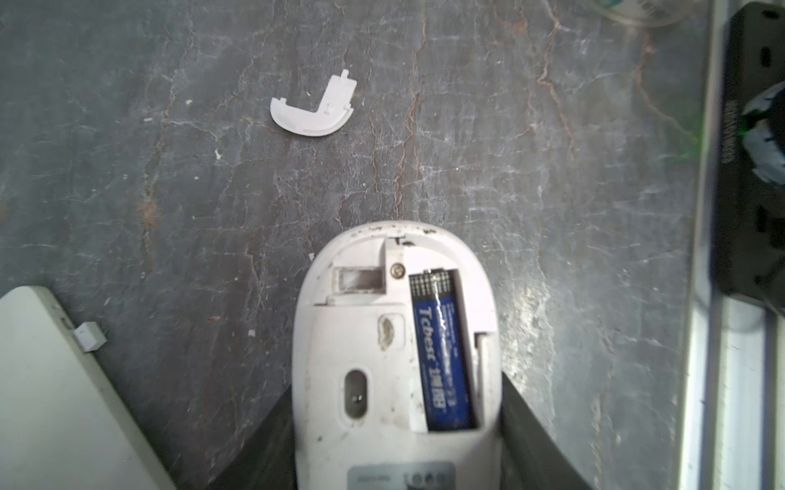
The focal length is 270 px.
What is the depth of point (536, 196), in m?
0.174
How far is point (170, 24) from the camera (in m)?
0.209
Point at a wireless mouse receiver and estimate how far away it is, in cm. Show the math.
Location: (90, 336)
Edges: (81, 323), (97, 349)
Size in pixels = sqrt((97 - 81)^2 + (349 - 323)^2) = 31 px
True size ≈ 1.7 cm
Depth = focal length * true size / size in pixels = 270 * 1.7 / 31 = 14.8 cm
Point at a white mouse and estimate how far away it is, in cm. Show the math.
Location: (361, 339)
Edges: (291, 355), (500, 355)
Size in pixels = 500 - 291 = 209 px
True size ≈ 5.3 cm
Depth = focal length * true size / size in pixels = 270 * 5.3 / 209 = 6.8 cm
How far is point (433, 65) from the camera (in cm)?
19.6
